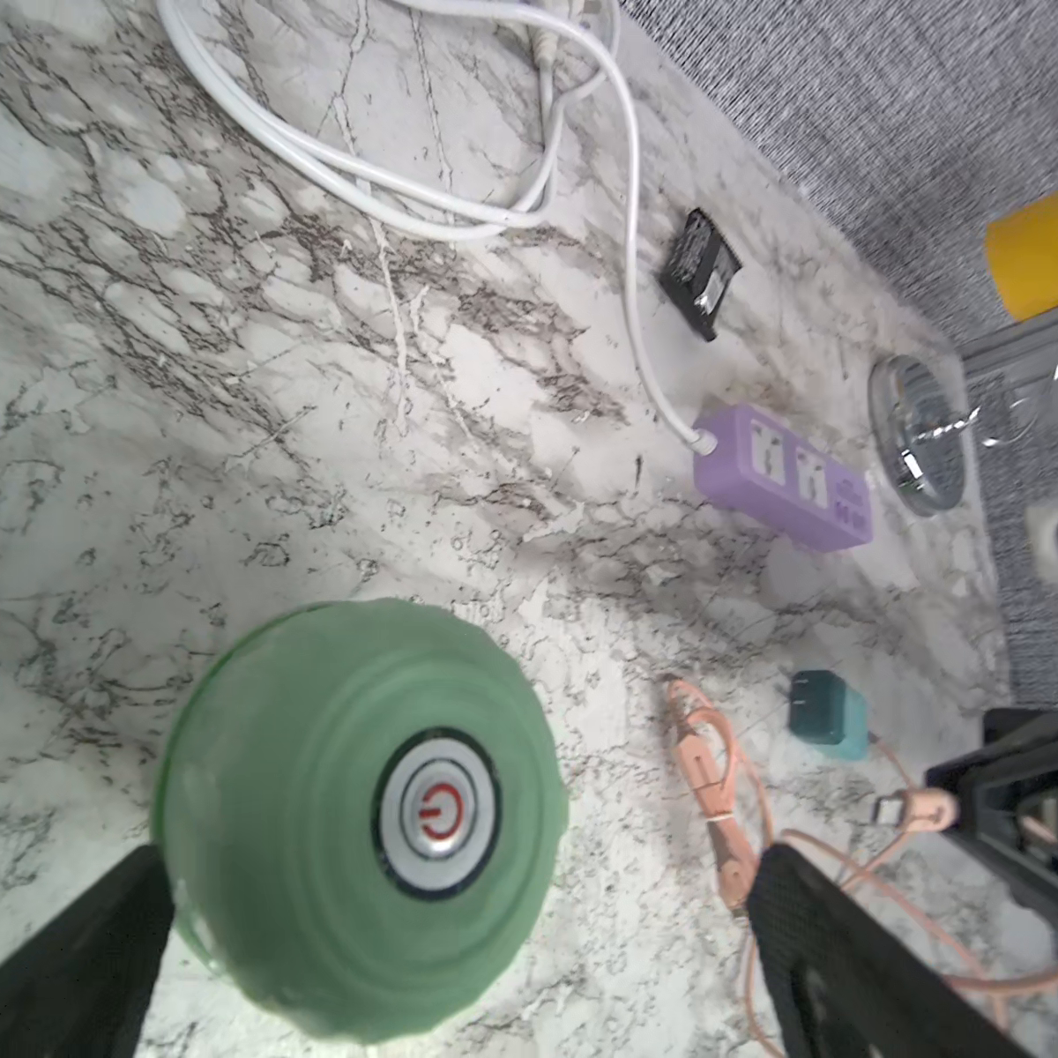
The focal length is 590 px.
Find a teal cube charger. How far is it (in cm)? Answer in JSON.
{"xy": [830, 720], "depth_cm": 35.3}
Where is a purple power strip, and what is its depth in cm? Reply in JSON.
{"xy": [781, 482], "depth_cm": 36.2}
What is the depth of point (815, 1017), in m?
0.081
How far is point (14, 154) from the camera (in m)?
0.195
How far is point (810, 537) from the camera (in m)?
0.407
